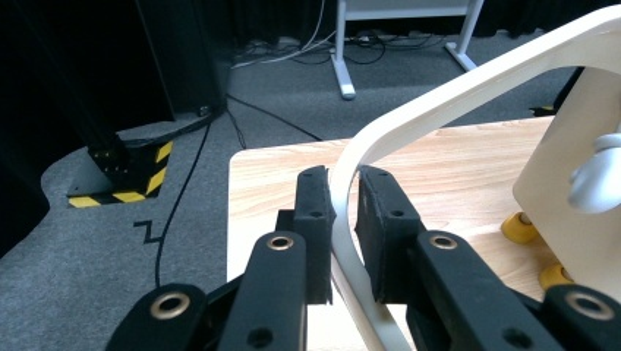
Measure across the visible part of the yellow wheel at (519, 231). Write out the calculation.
Physical size ≈ 3.4 cm
Edges: (510, 218), (527, 241)
Apparent size = √((527 - 510)² + (241 - 218)²) = 29 px
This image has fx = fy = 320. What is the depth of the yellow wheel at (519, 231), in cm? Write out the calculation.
Distance = focal length · physical size / apparent size = 320 · 3.4 / 29 = 37.5 cm
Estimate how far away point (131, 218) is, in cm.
114.0
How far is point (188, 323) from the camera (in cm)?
5.2
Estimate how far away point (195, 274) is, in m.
1.004
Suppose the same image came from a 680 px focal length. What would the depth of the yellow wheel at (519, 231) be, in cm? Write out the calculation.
Distance = focal length · physical size / apparent size = 680 · 3.4 / 29 = 79.7 cm
